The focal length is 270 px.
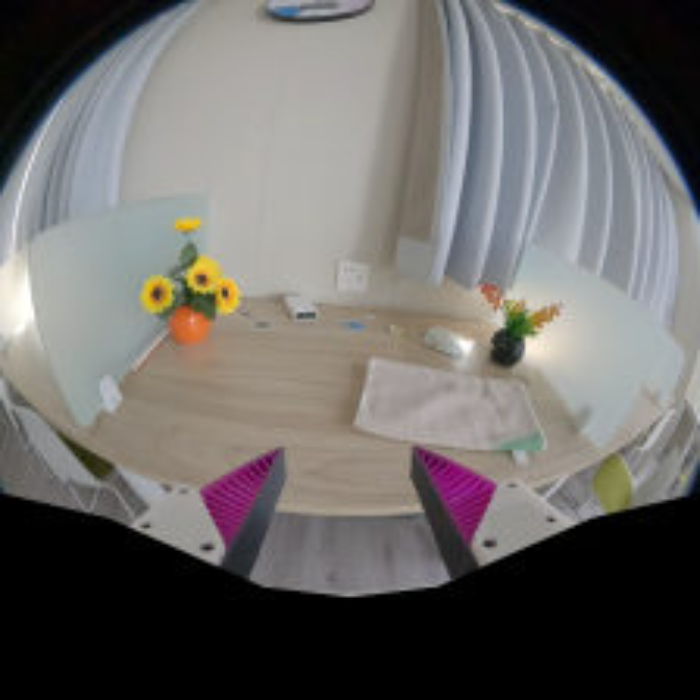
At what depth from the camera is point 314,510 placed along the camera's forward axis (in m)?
0.30

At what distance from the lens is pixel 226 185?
1.987 ft

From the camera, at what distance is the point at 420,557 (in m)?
0.88

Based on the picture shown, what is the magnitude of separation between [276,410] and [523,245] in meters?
0.80

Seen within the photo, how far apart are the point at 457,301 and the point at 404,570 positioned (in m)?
1.08

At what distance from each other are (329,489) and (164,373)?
38.4 cm

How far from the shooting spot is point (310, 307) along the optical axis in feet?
2.37

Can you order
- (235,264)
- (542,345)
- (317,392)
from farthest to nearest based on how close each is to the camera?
(235,264)
(542,345)
(317,392)

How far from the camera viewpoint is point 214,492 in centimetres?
9.6

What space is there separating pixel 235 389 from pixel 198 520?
409 mm

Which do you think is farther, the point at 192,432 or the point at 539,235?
the point at 539,235

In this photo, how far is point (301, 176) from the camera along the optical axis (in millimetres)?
619

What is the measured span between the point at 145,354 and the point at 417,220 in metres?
0.70

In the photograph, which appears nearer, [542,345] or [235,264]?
[542,345]

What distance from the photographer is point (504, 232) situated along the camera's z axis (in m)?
0.62

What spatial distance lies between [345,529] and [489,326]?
99.8 cm

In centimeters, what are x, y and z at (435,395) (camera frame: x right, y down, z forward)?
(16.0, 8.6, 49.1)

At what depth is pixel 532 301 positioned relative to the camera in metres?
0.67

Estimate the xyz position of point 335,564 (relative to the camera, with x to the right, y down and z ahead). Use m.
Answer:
(-0.058, 0.861, 0.837)

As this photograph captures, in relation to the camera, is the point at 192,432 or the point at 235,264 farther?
the point at 235,264

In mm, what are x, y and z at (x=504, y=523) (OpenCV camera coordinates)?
(54, 61, 68)

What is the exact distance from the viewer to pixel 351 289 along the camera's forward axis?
2.624 feet

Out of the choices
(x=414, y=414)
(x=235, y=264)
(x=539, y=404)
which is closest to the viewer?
(x=414, y=414)
